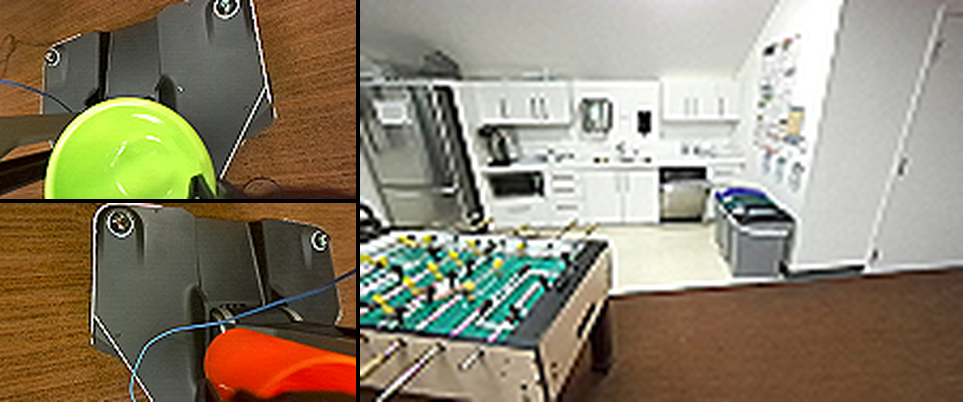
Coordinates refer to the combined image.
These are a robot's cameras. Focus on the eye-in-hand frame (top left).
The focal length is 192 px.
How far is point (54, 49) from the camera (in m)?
0.604
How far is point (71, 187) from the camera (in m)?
0.148
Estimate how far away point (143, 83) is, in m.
0.518
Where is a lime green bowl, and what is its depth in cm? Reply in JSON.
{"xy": [128, 153], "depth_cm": 16.9}
